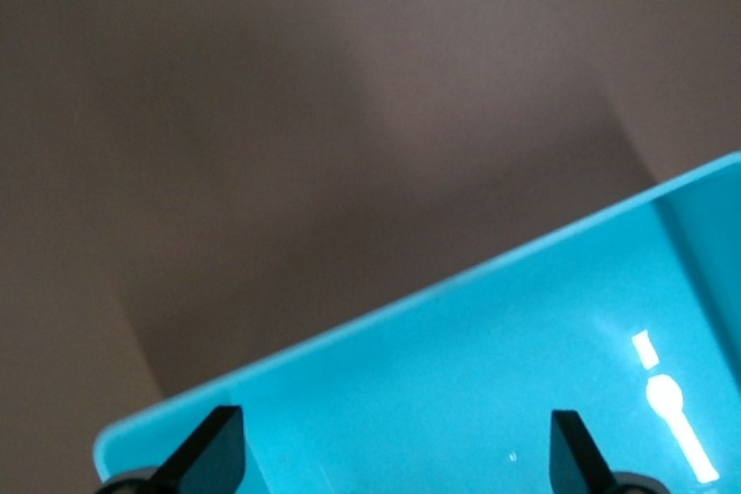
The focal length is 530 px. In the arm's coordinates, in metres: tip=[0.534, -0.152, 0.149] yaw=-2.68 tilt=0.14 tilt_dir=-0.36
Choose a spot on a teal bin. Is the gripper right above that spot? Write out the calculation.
Teal bin: at (407, 417)
Spot straight below the gripper: (441, 324)
Gap right in the picture ≈ -0.021 m
Gap up in the picture ≈ -0.059 m
Picture right, in the arm's axes = (cos(yaw), sin(yaw)) = (cos(-2.68), sin(-2.68)) = (-0.895, -0.445)
Picture up, in the arm's axes = (-sin(yaw), cos(yaw)) = (0.445, -0.895)
Move = gap right * picture right + gap up * picture up = -0.021 * (-0.895, -0.445) + (-0.059) * (0.445, -0.895) = (-0.007, 0.062) m
Target = tip + move = (0.534, -0.152) + (-0.007, 0.062) = (0.527, -0.090) m
Distance to move = sqrt((-0.007)^2 + 0.062^2) = 0.062 m
Lined up (within 0.02 m)? 0.062 >= 0.02, so no
